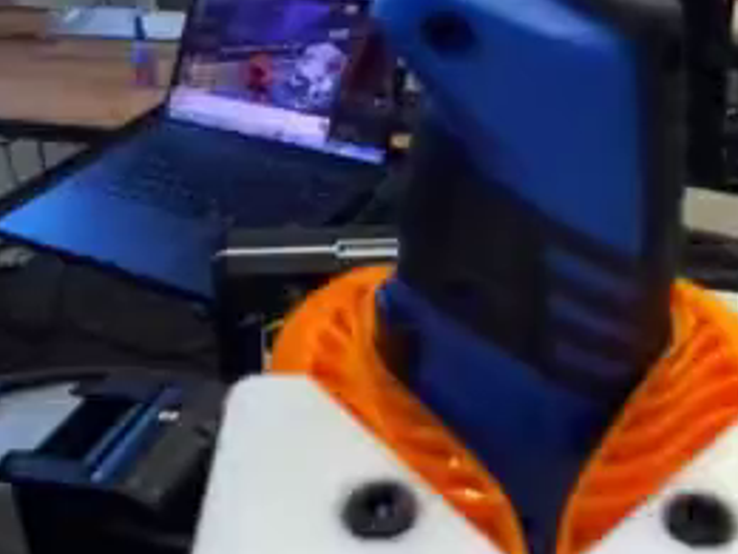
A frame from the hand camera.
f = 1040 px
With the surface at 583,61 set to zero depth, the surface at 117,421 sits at 252 millimeters.
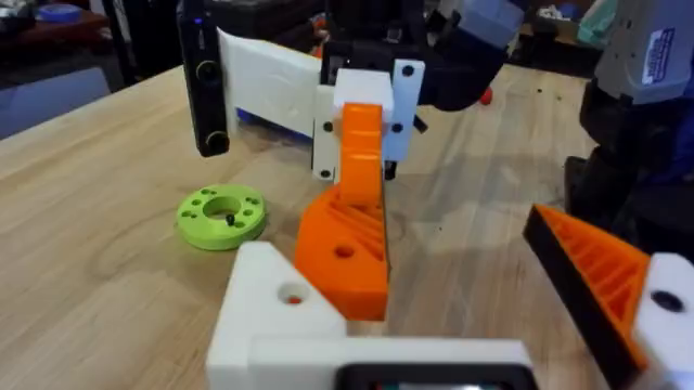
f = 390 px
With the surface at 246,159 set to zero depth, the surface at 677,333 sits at -393 millimeters.
